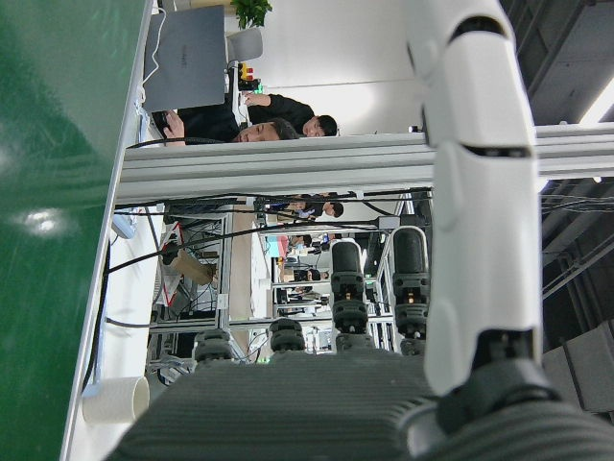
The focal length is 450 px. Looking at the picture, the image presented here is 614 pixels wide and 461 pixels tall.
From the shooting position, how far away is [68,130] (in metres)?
0.283

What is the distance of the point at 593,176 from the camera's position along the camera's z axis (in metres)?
0.503

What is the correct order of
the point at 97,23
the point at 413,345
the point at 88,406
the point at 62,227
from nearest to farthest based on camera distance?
the point at 413,345 → the point at 62,227 → the point at 97,23 → the point at 88,406

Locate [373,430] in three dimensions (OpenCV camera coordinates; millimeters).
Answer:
(10, 30, 68)

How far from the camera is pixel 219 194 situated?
48.8 centimetres

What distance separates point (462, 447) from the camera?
65 millimetres

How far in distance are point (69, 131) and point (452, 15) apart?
10.77 inches

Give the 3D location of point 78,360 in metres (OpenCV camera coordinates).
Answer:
(-0.147, 0.081, 0.284)

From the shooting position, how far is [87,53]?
1.026ft

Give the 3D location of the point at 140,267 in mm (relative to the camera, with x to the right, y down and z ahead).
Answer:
(-398, 80, 1054)

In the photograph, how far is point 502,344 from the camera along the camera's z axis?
0.067m

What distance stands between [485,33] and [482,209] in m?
0.032

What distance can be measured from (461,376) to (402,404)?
1.2 centimetres

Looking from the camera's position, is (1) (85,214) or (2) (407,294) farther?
(1) (85,214)

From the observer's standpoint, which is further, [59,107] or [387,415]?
[59,107]

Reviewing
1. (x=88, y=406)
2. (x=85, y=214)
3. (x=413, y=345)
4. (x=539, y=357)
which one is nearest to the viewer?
(x=539, y=357)

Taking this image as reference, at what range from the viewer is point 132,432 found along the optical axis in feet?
0.233

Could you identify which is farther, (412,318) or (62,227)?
(62,227)

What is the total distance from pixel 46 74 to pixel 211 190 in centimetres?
23.9

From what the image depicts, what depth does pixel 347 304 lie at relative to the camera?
231 millimetres

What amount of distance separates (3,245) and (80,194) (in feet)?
0.284

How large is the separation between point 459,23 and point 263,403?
0.075 metres

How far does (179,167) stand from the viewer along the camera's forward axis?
1.608ft
